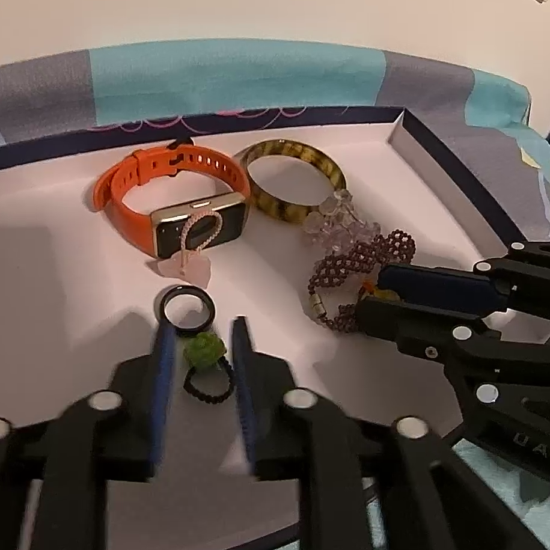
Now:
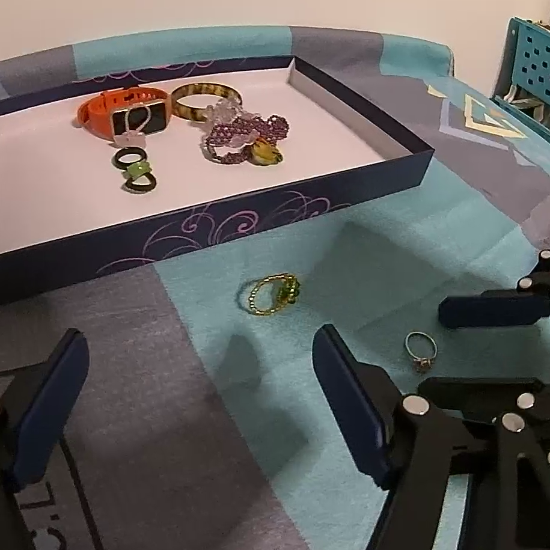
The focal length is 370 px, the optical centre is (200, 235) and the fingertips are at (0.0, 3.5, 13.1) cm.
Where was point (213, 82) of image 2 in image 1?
[300, 140]
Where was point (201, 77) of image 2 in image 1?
[284, 131]
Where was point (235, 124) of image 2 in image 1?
[353, 254]
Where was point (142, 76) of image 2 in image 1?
[198, 125]
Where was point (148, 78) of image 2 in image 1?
[207, 128]
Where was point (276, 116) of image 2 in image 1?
[399, 231]
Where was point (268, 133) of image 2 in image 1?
[392, 263]
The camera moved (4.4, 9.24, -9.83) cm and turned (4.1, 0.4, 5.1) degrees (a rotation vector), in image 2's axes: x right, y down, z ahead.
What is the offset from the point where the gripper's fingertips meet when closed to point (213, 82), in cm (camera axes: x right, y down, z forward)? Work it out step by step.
Match in image 1: (300, 140)
Lens distortion: too large to triangulate
Estimated depth ~ 32.3 cm
Right of the camera ~ 1.1 cm
Down from the camera ~ -14.3 cm
Offset = (right, down, depth) - fingertips = (1.1, -14.3, 32.3) - (0.0, 3.5, 13.1) = (1.1, -17.8, 19.2) cm
Is that point where the fingertips would close? no
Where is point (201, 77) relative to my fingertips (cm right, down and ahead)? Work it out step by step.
Match in image 1: (284, 131)
Lens distortion: too large to triangulate
Estimated depth ~ 31.8 cm
Right of the camera ~ 0.1 cm
Down from the camera ~ -14.5 cm
Offset = (right, down, depth) - fingertips = (0.1, -14.5, 31.8) - (0.0, 3.5, 13.1) = (0.1, -18.0, 18.7) cm
Is that point where the fingertips would close? no
